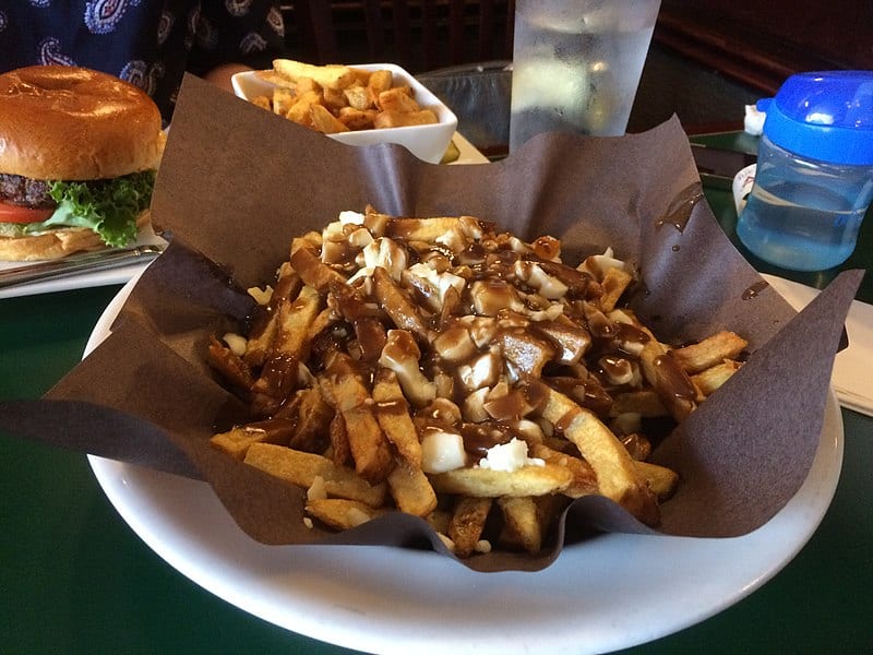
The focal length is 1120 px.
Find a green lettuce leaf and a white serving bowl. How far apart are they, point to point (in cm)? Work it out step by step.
Green lettuce leaf: pixel (100, 206), depth: about 58.8 cm
White serving bowl: pixel (406, 135), depth: about 61.6 cm
Gap across the image: about 16.5 cm
Depth gap = 61.6 - 58.8 = 2.8 cm
Total distance = sqrt(gap across the image^2 + depth gap^2) = sqrt(16.5^2 + 2.8^2) = 16.7 cm
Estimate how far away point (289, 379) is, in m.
0.449
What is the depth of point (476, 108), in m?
0.797
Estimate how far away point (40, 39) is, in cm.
75.1
